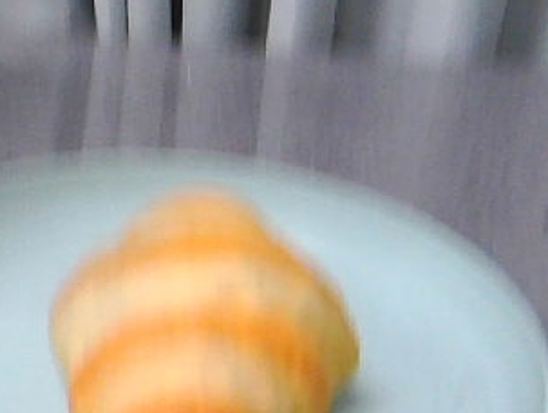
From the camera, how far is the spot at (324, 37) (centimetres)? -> 61.1 centimeters
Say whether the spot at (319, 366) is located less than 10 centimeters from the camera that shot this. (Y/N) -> N
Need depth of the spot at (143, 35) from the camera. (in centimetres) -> 59.0 centimeters
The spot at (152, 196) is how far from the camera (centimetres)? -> 33.5 centimeters
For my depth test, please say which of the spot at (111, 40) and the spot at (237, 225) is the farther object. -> The spot at (111, 40)
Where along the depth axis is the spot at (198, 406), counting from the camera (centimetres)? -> 19.7 centimeters
